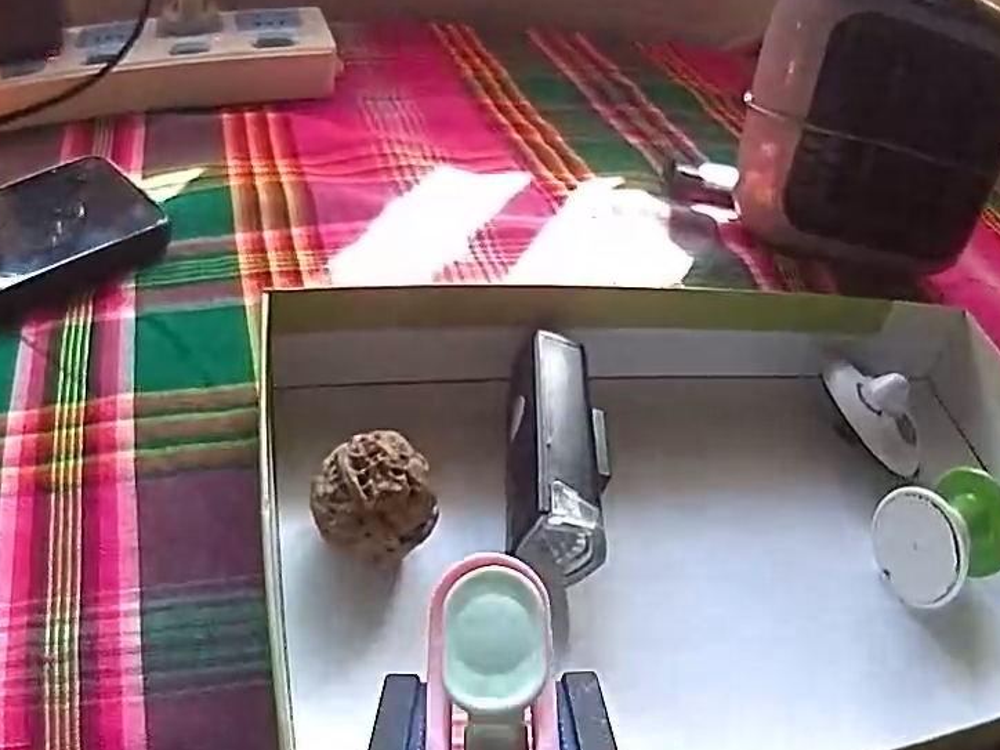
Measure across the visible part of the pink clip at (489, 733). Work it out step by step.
Actual size ≈ 1.7 cm
Edge pixels: (426, 733), (557, 733)
Apparent size = 557 − 426 = 131 px
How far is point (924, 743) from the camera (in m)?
0.147
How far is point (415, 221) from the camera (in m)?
0.300
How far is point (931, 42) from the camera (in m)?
0.254
